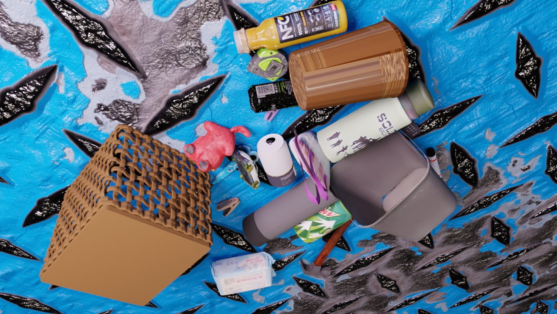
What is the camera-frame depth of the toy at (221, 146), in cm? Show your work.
Opposite edges: (242, 125), (200, 170)
Real size across the view ≈ 12.7 cm
Size in the image = √((242 − 200)² + (170 − 125)²) = 62 px
Focal length ≈ 400 px
Distance = focal length × real size / size in the image = 400 × 12.7 / 62 = 81.9 cm
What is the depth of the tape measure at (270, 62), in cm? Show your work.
Opposite edges: (252, 56), (287, 70)
Real size across the view ≈ 6.8 cm
Size in the image = √((287 − 252)² + (70 − 56)²) = 38 px
Distance = focal length × real size / size in the image = 400 × 6.8 / 38 = 71.6 cm
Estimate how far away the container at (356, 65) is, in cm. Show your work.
Opposite edges: (290, 75), (406, 55)
Real size across the view ≈ 20.2 cm
Size in the image = √((406 − 290)² + (75 − 55)²) = 118 px
Distance = focal length × real size / size in the image = 400 × 20.2 / 118 = 68.5 cm
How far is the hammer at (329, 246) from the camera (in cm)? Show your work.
Opposite edges: (301, 265), (352, 220)
Real size across the view ≈ 19.7 cm
Size in the image = √((352 − 301)² + (265 − 220)²) = 68 px
Distance = focal length × real size / size in the image = 400 × 19.7 / 68 = 115.9 cm
